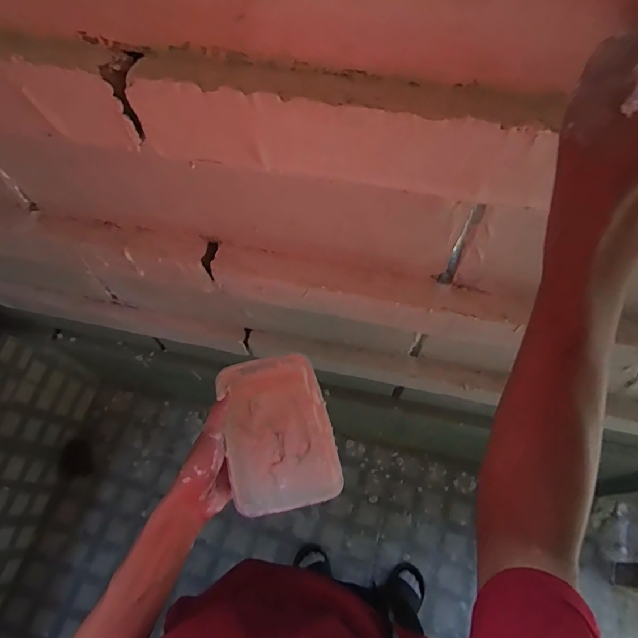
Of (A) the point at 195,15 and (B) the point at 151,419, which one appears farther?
(B) the point at 151,419

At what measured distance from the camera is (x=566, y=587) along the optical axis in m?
0.260

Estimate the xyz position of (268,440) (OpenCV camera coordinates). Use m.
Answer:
(-0.058, 0.141, 0.493)

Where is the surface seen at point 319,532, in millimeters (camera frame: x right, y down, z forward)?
(3, 700, 1398)

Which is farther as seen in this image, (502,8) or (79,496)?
(79,496)

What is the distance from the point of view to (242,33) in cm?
34.1

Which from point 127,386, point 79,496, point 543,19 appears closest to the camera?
point 543,19

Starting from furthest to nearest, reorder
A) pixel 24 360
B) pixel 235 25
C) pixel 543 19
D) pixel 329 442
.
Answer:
pixel 24 360 → pixel 329 442 → pixel 235 25 → pixel 543 19

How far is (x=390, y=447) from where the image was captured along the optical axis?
60.03 inches

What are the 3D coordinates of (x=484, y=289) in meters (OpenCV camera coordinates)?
(0.217, -0.039, 0.560)

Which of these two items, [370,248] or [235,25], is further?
[370,248]

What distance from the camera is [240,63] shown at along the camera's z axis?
1.168 ft

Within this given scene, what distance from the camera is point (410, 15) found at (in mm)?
305

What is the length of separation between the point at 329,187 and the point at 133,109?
266mm

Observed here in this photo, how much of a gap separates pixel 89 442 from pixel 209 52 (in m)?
1.604

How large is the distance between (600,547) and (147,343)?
1554 mm

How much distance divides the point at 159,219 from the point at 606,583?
1652mm

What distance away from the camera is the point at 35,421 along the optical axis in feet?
4.233

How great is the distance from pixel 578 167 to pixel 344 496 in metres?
1.435

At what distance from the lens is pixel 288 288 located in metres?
0.603

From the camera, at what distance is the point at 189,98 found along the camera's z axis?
1.145ft

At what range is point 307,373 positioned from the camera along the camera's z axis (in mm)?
512

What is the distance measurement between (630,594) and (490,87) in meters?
1.645
